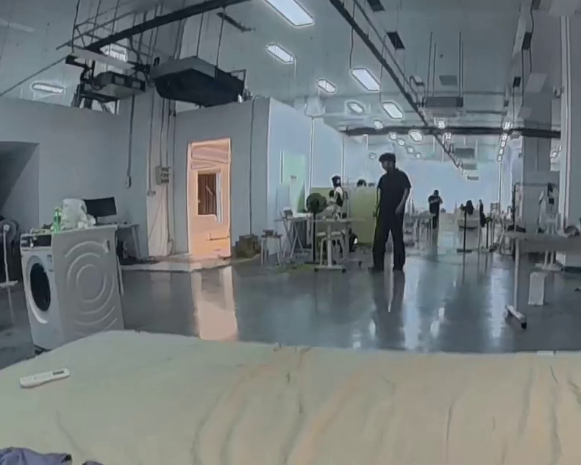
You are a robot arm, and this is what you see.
- Compare the depth of the spot at x=206, y=365 and the spot at x=465, y=196. Which is farther? Answer in a sentence.
- The spot at x=465, y=196, it's more distant.
- distance from camera to the spot at x=257, y=318? I need it in meters. Round it. Answer in a sentence.
- That's 3.7 metres.
- i need the depth for the spot at x=270, y=82
I need it in meters. Round it. Tell me briefly.
- Approximately 7.8 metres.
- Is the separation between the spot at x=515, y=310 and the camera under 7 metres?
- yes
- Which is closer: the spot at x=190, y=36, the spot at x=315, y=341? Answer in a sentence.
- The spot at x=315, y=341 sits closer.
- If I drew a straight line from the spot at x=465, y=196 to the spot at x=270, y=82, how long would it be? I need it in meters. Round it. Tell me briefly.
- Around 4.2 metres.
